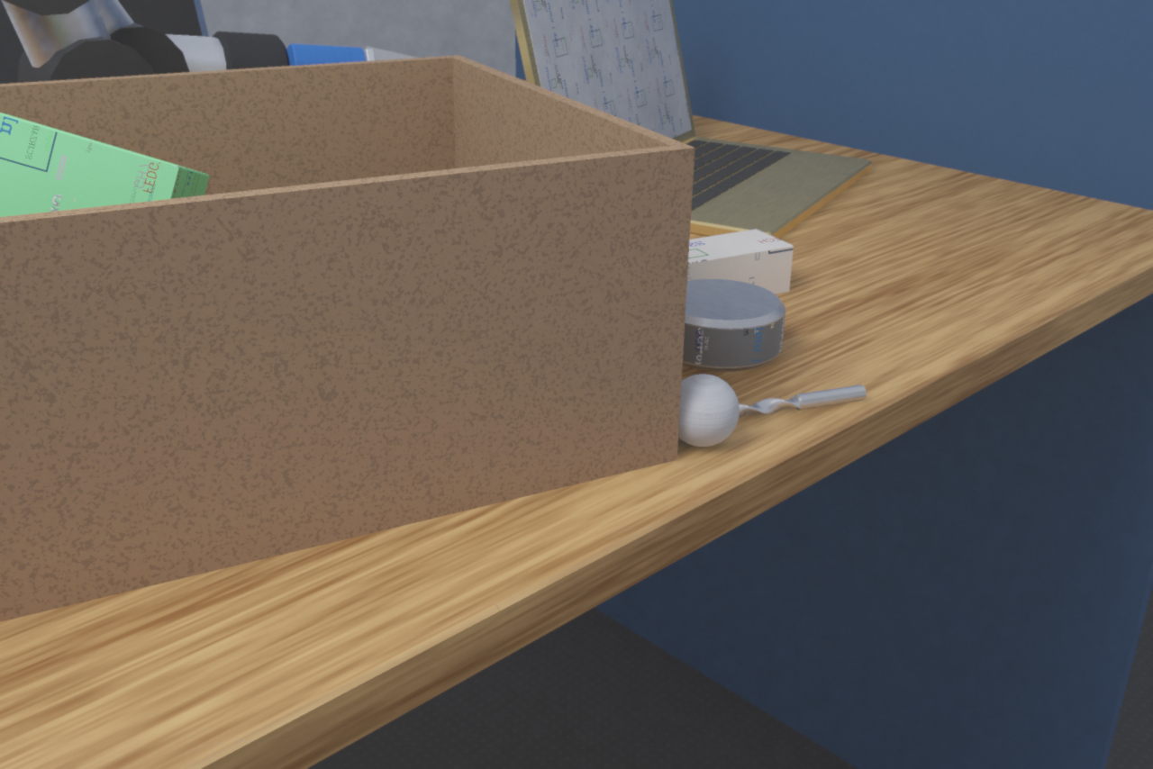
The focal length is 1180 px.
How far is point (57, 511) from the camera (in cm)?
48.8
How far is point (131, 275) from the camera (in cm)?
46.6
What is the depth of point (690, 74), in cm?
145.6
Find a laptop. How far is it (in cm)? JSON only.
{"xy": [651, 94], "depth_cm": 121.9}
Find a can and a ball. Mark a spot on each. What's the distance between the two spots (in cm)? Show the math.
Can: at (731, 325), depth ≈ 72.9 cm
Ball: at (706, 411), depth ≈ 62.6 cm
Offset in the image plane ≈ 5.7 cm
Depth offset = 72.9 − 62.6 = 10.3 cm
Distance = √(offset in the image plane² + depth offset²) = √(5.7² + 10.3²) = 11.8 cm
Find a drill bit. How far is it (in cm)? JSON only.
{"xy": [807, 401], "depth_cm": 69.0}
